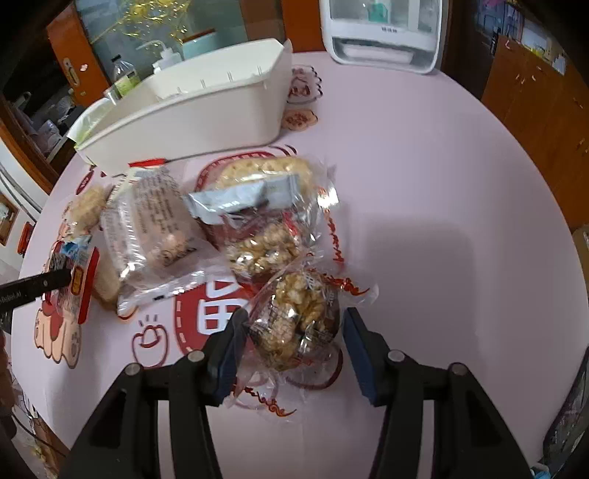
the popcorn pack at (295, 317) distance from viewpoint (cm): 9.8
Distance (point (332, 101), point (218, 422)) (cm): 38.6
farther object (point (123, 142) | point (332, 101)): point (332, 101)
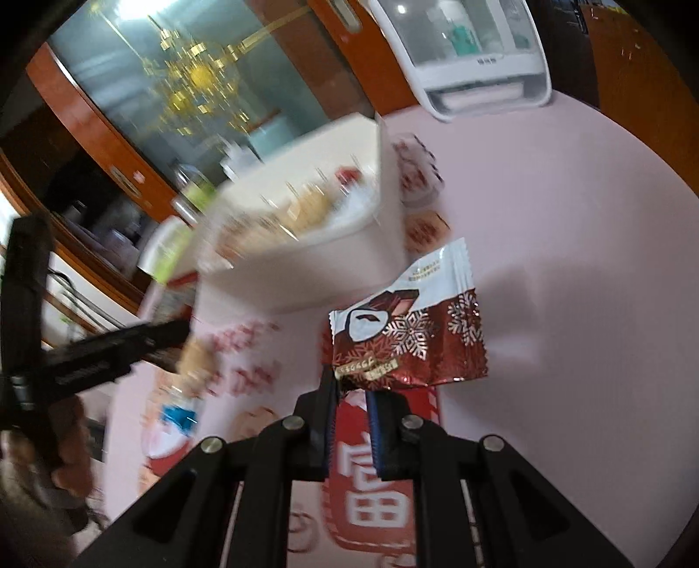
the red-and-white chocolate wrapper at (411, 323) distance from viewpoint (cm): 9.2
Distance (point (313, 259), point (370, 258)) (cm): 4.4
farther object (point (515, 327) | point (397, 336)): point (515, 327)
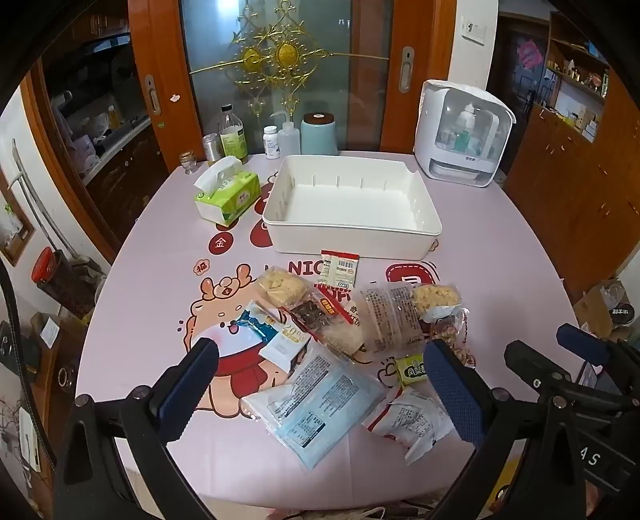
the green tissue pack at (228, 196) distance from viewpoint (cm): 48.2
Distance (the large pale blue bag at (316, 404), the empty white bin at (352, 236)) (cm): 26.9
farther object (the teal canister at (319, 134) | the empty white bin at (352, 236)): teal canister
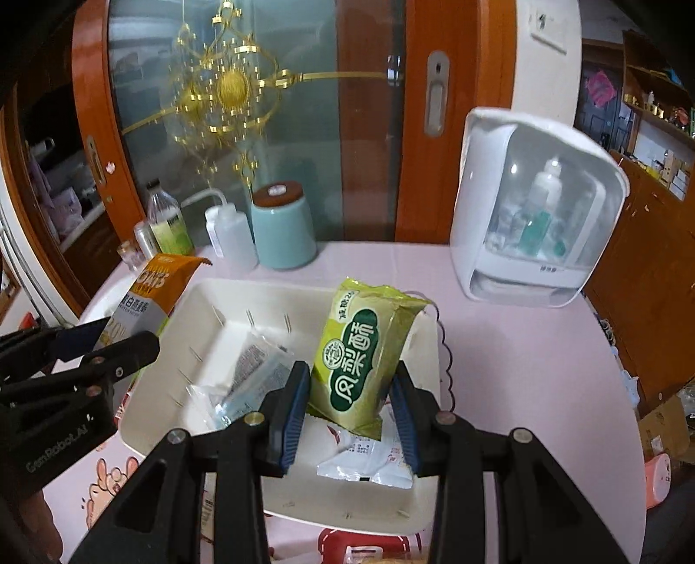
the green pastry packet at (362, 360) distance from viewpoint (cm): 10.5
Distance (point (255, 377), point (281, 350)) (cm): 5.5
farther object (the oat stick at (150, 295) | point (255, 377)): point (255, 377)
